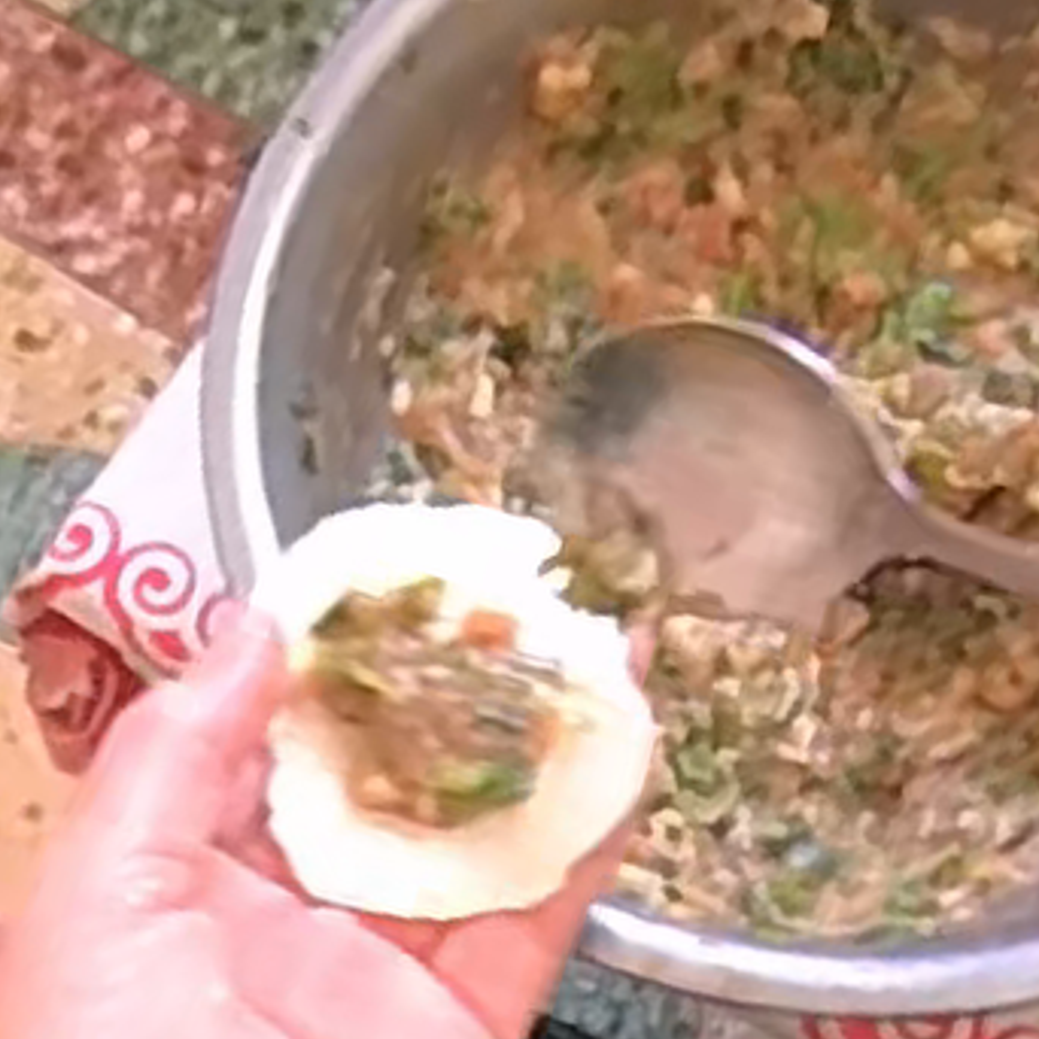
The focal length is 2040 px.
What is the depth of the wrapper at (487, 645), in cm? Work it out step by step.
Edges: (454, 505), (454, 921)
Actual size ≈ 6.8 cm
Size in pixels = 921 − 505 = 416 px
Depth = focal length × actual size ÷ size in pixels = 2040 × 6.8 ÷ 416 = 33.3 cm
